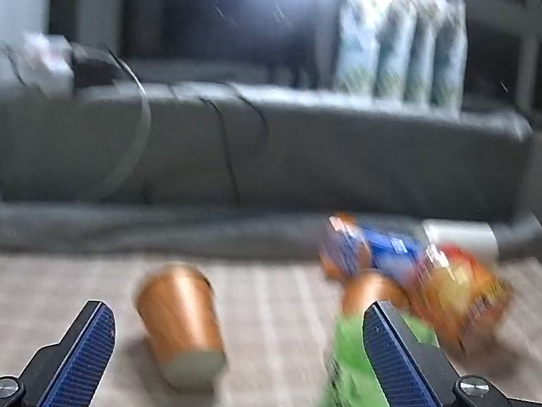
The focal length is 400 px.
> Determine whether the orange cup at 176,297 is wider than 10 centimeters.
no
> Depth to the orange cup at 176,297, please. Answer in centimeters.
31.5 centimeters
